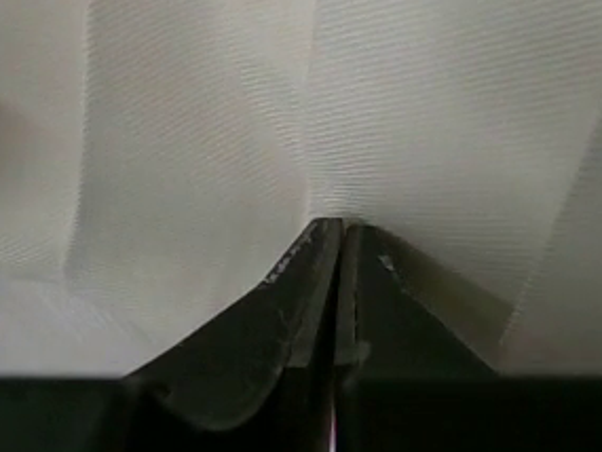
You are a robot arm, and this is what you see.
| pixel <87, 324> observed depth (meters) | 0.284 |
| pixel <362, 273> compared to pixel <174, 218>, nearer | pixel <362, 273> |
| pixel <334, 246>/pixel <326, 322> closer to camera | pixel <326, 322> |
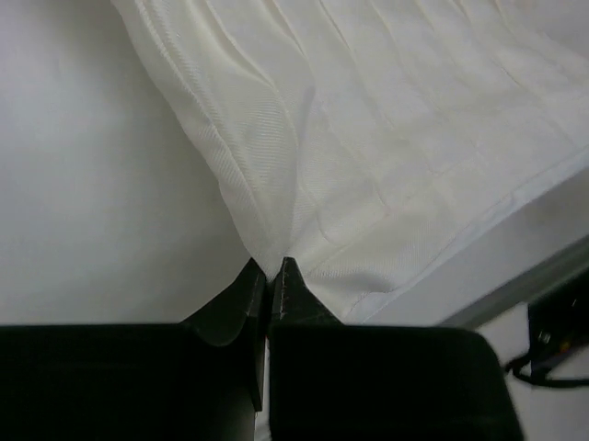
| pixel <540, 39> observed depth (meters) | 0.345 |
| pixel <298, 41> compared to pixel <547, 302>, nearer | pixel <298, 41> |
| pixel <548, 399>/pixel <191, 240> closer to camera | pixel <191, 240> |
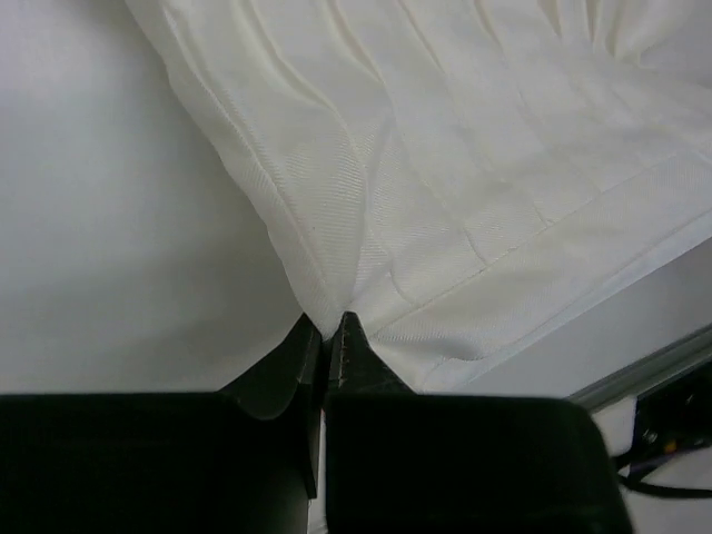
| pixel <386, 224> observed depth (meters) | 0.239 |
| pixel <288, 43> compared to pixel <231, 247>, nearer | pixel <288, 43> |
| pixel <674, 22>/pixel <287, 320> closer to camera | pixel <287, 320> |
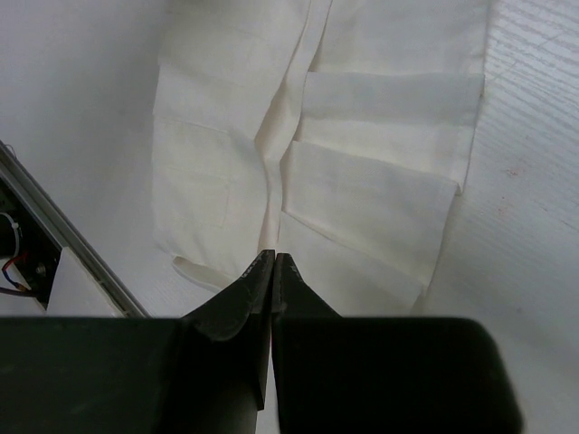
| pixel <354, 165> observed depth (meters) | 0.235 |
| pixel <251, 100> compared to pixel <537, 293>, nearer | pixel <537, 293> |
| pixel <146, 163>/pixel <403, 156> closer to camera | pixel <403, 156> |
